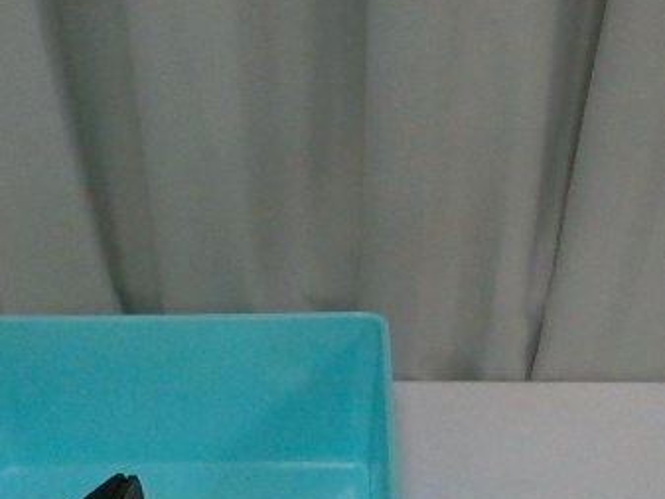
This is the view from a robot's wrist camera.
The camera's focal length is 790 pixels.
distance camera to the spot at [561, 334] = 51.3 centimetres
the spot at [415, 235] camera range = 48.0 centimetres
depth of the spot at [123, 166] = 47.8 centimetres
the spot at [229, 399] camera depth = 44.1 centimetres
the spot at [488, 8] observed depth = 41.1 centimetres
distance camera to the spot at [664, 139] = 43.2 centimetres
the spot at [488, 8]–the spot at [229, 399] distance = 25.1 centimetres
